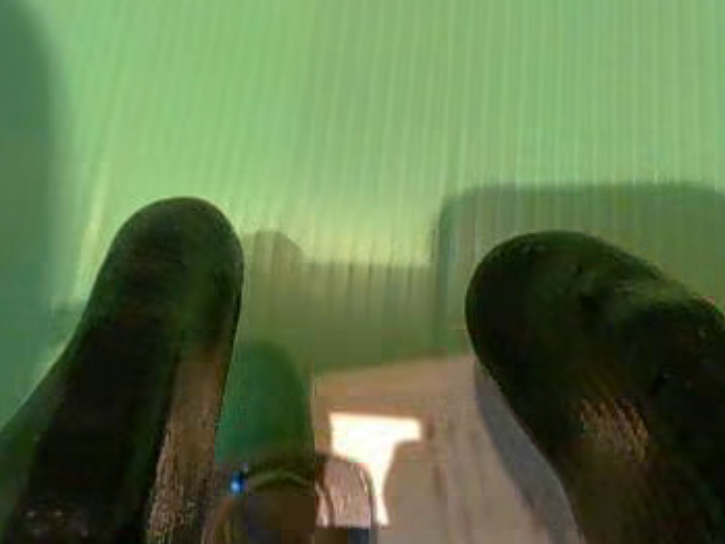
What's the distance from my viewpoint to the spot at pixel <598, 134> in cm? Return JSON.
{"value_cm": 13.2}
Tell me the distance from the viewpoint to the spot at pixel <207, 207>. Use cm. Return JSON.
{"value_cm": 9.8}
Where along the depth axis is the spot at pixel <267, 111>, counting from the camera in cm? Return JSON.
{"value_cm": 13.9}
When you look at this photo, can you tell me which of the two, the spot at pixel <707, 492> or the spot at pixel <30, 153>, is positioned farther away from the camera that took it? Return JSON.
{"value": "spot at pixel <30, 153>"}
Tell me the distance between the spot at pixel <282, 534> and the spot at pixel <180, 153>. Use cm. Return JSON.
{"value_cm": 6.4}
